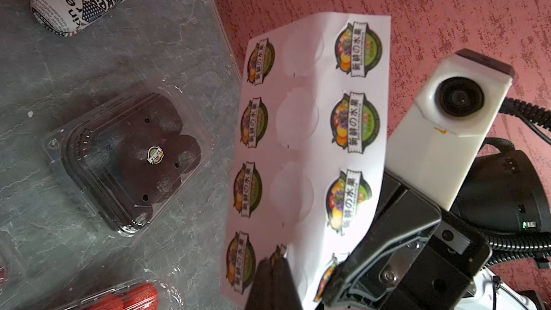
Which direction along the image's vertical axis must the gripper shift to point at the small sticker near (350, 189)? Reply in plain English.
Move the hand up.
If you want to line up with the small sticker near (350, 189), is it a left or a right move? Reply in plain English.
Going by the photo, right.
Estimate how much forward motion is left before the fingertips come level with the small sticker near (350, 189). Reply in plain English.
Roughly 0.010 m ahead of the tips.
